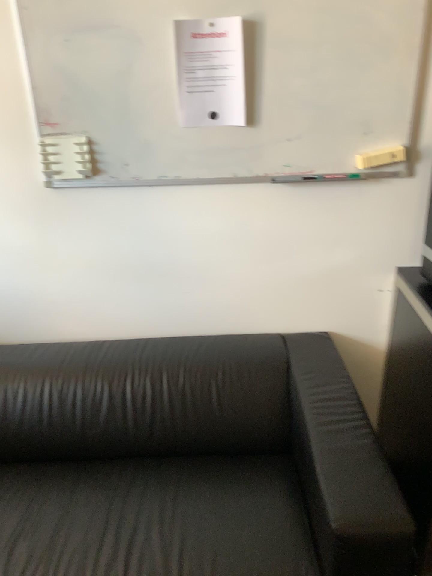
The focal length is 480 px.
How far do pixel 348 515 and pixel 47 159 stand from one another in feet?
4.47

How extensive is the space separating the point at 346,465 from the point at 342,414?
320mm

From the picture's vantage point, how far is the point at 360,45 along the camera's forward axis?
140 cm

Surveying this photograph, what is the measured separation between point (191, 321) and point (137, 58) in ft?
3.06

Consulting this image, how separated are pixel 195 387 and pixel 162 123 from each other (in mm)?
876

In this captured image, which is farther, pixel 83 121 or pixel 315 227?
pixel 315 227

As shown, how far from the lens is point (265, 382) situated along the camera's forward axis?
5.36ft

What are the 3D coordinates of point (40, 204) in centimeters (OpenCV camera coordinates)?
(-61, -27, 166)

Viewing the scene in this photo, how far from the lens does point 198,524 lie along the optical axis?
1.31 meters

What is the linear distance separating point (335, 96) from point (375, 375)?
3.54 feet

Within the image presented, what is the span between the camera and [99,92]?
148 cm

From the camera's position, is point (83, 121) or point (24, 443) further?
point (24, 443)

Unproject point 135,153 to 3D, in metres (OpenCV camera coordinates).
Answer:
(-0.26, -0.42, 1.56)

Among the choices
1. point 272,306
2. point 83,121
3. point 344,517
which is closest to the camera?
point 344,517

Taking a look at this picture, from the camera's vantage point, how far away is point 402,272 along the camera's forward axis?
66.5 inches

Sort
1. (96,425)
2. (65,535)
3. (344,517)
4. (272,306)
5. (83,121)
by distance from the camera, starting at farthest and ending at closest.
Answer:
1. (272,306)
2. (96,425)
3. (83,121)
4. (65,535)
5. (344,517)

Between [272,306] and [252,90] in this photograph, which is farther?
[272,306]

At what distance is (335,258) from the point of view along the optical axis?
171 cm

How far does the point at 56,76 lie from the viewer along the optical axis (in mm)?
1470

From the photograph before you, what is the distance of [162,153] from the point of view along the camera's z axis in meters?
1.56

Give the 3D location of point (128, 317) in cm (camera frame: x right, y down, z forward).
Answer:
(-33, 14, 184)

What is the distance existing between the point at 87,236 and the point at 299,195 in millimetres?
757

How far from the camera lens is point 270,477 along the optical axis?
150cm
